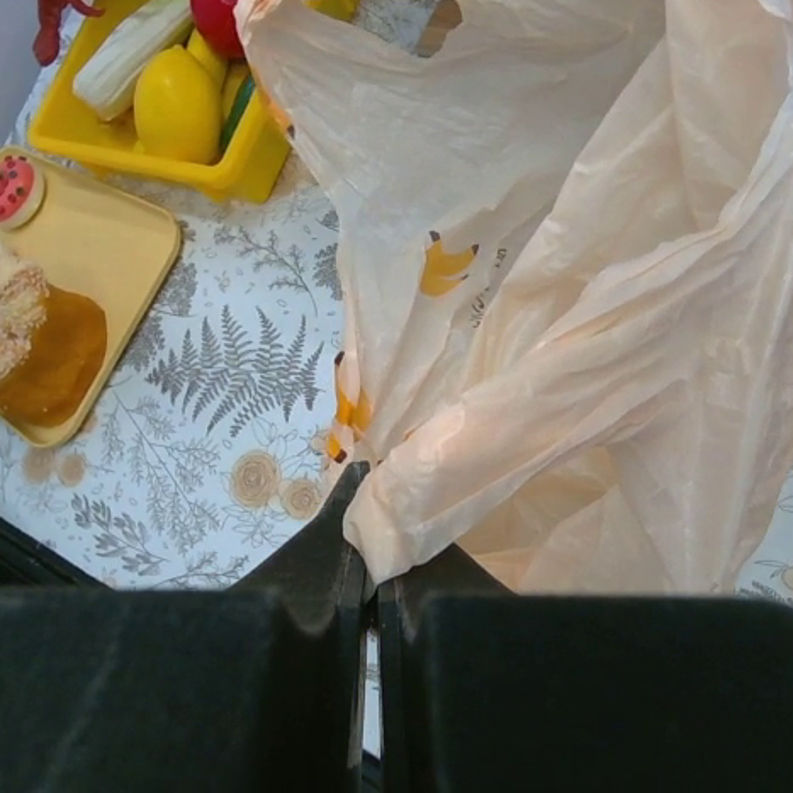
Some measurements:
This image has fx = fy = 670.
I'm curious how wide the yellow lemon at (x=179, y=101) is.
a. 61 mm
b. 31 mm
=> a
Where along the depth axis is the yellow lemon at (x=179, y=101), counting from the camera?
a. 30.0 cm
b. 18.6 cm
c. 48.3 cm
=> c
